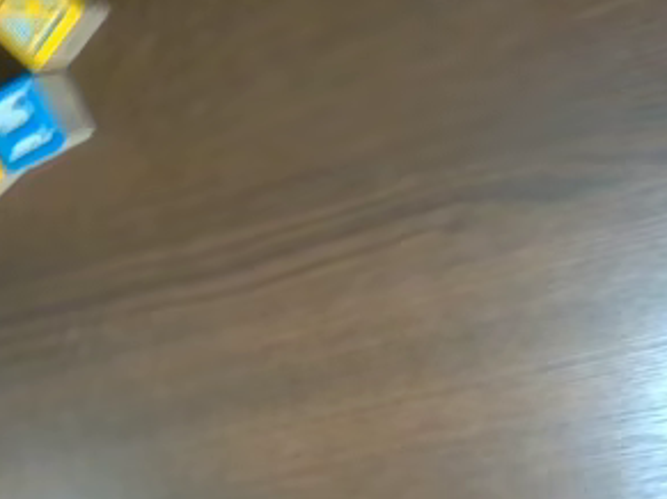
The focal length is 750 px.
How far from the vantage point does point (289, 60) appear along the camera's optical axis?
1.005 ft

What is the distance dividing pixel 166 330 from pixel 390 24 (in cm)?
16.7

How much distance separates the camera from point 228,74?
0.309 meters

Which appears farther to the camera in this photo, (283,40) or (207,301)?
(207,301)

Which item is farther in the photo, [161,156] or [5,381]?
[5,381]

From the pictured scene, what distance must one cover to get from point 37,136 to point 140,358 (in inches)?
4.63

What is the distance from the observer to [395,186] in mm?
319

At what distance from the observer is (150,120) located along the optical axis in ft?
1.036

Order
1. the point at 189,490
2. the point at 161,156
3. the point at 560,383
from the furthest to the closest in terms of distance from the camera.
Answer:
1. the point at 189,490
2. the point at 560,383
3. the point at 161,156

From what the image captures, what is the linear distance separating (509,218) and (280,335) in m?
0.112

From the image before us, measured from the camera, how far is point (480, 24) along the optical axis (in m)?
0.299

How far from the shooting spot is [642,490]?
35.4cm

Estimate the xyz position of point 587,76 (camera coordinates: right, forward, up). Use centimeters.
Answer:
(9.7, 30.3, 6.7)

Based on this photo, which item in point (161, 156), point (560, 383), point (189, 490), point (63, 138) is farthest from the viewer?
point (189, 490)

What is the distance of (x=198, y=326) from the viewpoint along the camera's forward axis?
342 millimetres

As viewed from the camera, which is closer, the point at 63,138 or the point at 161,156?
the point at 63,138

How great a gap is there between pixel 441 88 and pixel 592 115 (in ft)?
0.196

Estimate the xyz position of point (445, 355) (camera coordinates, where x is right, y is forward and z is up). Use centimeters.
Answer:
(4.9, 33.9, -4.8)

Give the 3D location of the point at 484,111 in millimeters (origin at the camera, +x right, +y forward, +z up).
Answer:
(59, 308, 55)

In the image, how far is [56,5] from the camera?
27.4 cm

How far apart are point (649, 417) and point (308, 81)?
8.28 inches

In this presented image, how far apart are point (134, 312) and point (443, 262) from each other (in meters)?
0.143

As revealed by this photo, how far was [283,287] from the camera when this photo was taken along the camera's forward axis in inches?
13.15
